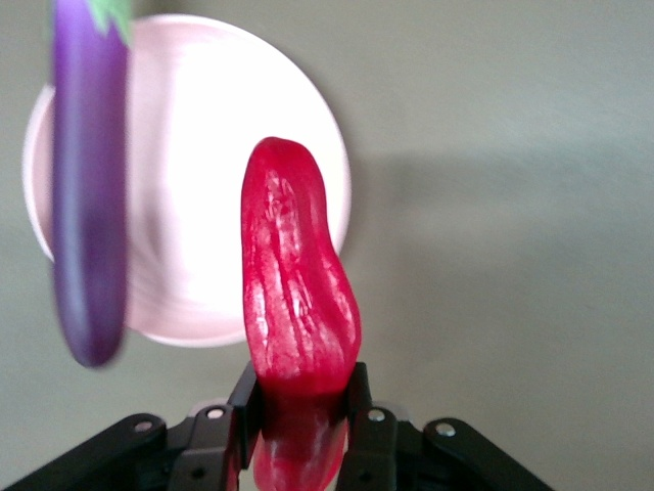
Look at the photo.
What's the camera's distance to the point at column 266, row 435?
Answer: About 136 millimeters from the camera.
how far away is the pepper at column 296, row 307 from the camera in this shot
Answer: It's about 121 millimeters away.
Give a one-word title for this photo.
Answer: Vegetables
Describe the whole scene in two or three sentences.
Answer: A black gripper holds a shiny red pepper-shaped object above a plain grayish surface. Behind it is a round, pale pink dish, and a long purple eggplant-like object with a green top hangs into view on the left.
Which is nearest the camera out of the plate at column 194, row 195 and the point at column 103, row 433?
Answer: Going with the point at column 103, row 433.
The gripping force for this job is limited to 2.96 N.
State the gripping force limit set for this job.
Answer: The gripping force limit is 2.96 N.
What's the range from the camera to the point at column 68, row 225?
Answer: It's about 208 millimeters away.
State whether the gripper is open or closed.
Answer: The gripper is closed around an object, with its jaws held apart by it.
